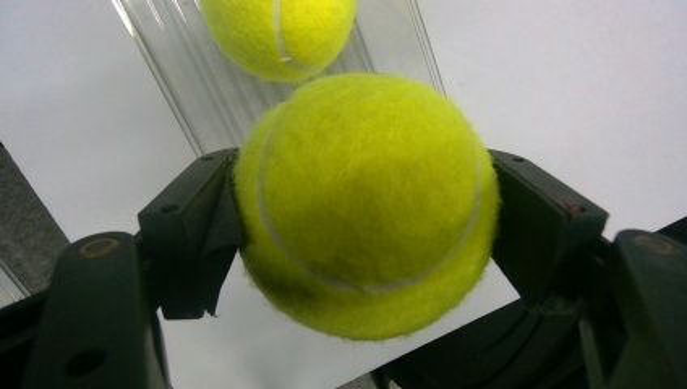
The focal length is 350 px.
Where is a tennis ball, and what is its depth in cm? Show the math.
Pixel: (282, 36)
Edges: (214, 40), (345, 40)
Apparent span = 345 − 214 = 131 px
True span ≈ 5.6 cm
Distance from the camera = focal length × true span ÷ apparent span = 350 × 5.6 ÷ 131 = 15.0 cm
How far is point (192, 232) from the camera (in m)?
0.07
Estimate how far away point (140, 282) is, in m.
0.06
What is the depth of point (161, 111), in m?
0.19
